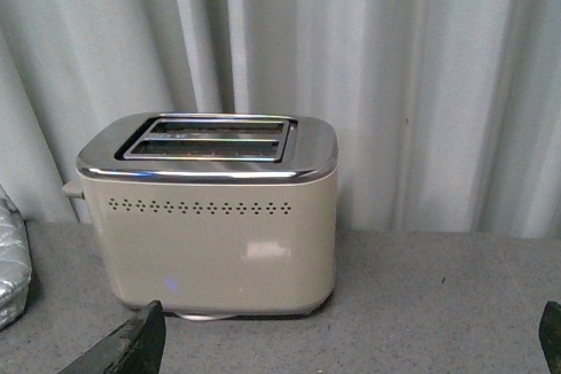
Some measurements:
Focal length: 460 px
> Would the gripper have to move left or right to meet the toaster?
Left
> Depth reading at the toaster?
41.6 cm
